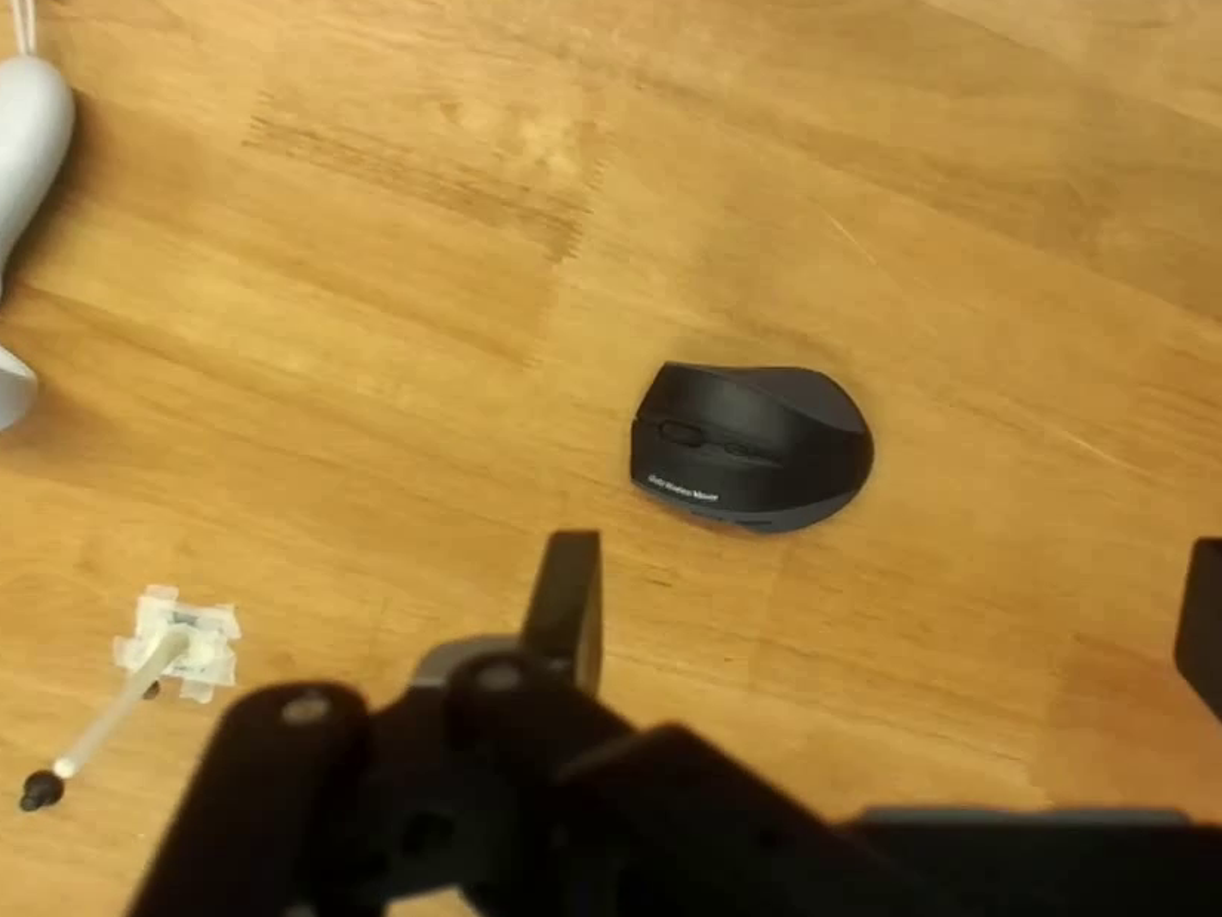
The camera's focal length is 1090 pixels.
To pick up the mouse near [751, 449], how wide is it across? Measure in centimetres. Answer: Best guess: 6.7 cm.
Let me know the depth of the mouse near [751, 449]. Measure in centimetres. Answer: It's 43.4 cm away.
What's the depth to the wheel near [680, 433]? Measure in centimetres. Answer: Somewhere near 43.6 cm.
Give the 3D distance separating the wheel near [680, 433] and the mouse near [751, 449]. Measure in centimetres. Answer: About 2.9 cm apart.
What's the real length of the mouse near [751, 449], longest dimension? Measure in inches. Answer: Best guess, 4.1 in.
